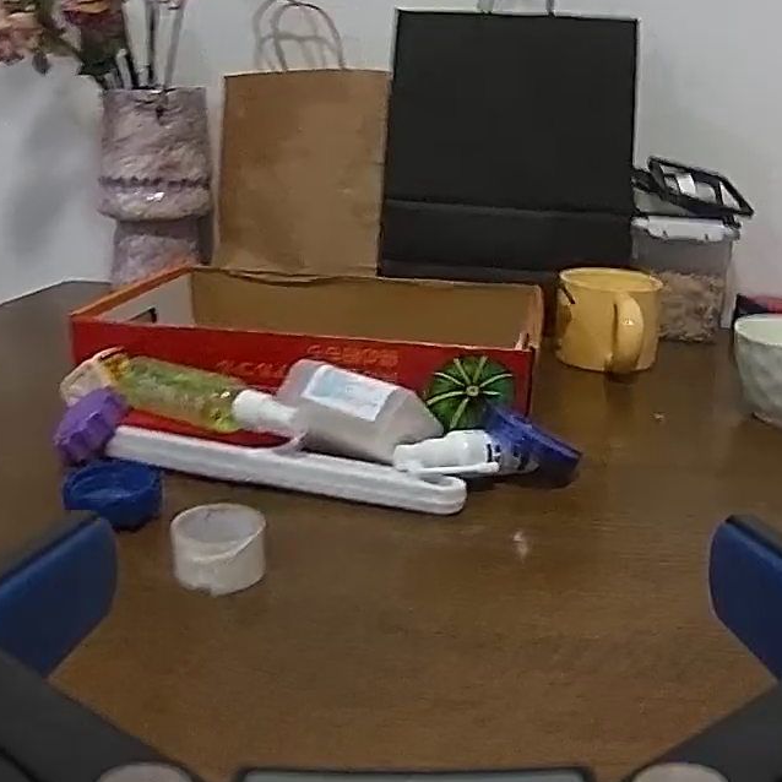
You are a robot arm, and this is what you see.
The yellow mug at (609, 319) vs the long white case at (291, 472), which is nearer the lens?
long white case
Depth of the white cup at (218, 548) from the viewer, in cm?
40.4
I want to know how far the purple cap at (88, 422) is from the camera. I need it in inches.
20.6
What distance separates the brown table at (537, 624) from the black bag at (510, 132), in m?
0.601
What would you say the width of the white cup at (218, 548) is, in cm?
4.5
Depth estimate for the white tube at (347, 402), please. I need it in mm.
521
